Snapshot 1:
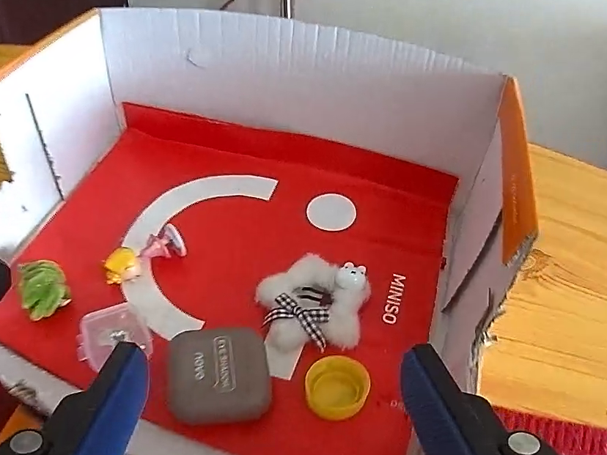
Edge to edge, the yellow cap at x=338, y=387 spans 3.0 cm.
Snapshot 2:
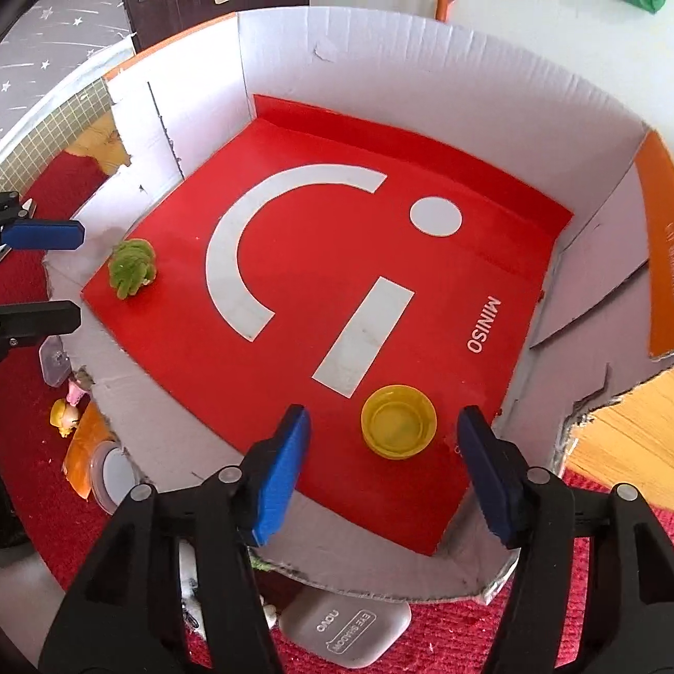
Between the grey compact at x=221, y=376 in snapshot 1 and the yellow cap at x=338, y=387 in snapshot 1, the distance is 5.5 cm.
